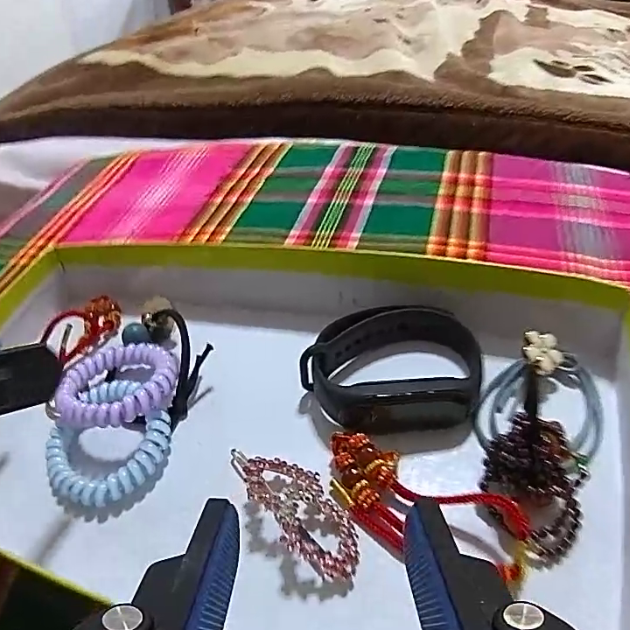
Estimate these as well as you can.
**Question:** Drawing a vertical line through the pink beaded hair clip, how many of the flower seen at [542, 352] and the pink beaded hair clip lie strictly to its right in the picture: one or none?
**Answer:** one

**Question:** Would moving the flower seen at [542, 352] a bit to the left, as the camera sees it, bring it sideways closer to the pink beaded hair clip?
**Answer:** yes

